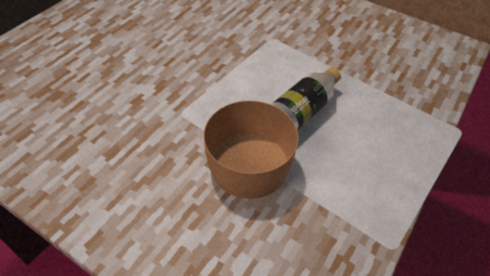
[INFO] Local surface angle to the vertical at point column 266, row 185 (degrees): 5 degrees
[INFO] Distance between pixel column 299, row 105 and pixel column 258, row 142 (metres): 0.091m
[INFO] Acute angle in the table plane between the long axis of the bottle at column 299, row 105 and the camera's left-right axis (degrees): 48 degrees
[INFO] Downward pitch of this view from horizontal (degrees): 51 degrees
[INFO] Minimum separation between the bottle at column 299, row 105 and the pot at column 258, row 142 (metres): 0.010m
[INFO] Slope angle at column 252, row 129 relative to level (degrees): 79 degrees
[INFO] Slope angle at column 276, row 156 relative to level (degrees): 0 degrees
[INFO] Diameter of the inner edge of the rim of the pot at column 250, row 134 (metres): 0.136m
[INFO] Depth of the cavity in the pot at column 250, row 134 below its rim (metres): 0.072m
